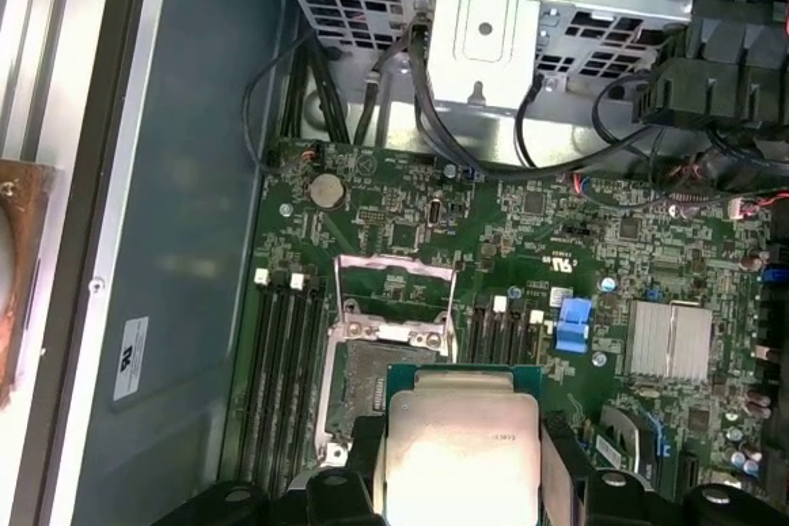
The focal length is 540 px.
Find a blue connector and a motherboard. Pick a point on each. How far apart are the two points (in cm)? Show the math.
Blue connector: at (572, 326), depth ≈ 31.2 cm
Motherboard: at (632, 302), depth ≈ 31.2 cm
Gap in the image plane ≈ 3.8 cm
Depth gap = 31.2 - 31.2 = 0.0 cm
Straight-line distance = sqrt(gap in the image plane^2 + depth gap^2) = sqrt(3.8^2 + 0.0^2) = 3.8 cm
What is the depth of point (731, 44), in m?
0.248
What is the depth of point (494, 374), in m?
0.165
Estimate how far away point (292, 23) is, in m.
0.331
